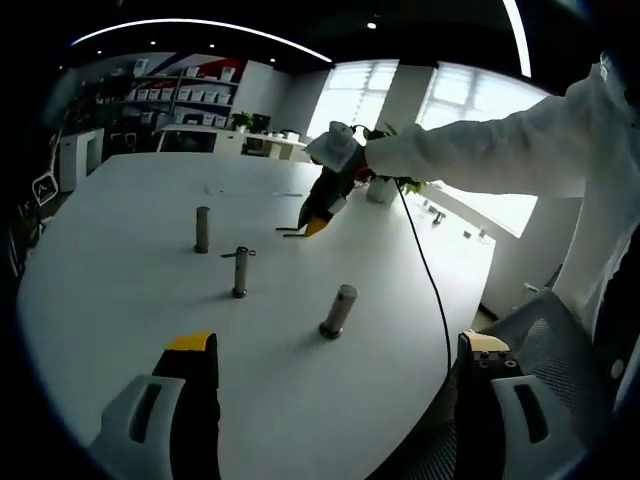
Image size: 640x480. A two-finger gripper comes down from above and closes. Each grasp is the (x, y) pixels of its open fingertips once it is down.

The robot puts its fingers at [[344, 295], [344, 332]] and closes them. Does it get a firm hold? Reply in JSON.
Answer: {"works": true}

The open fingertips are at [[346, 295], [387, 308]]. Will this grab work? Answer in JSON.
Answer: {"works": false, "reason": "misses"}

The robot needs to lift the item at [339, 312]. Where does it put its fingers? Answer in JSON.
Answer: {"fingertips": [[313, 301], [363, 318]]}

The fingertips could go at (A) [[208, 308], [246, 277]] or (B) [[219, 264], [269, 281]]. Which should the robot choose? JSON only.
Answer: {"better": "B", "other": "finger_hits_object"}

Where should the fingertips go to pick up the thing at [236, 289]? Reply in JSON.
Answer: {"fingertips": [[228, 264], [258, 281]]}

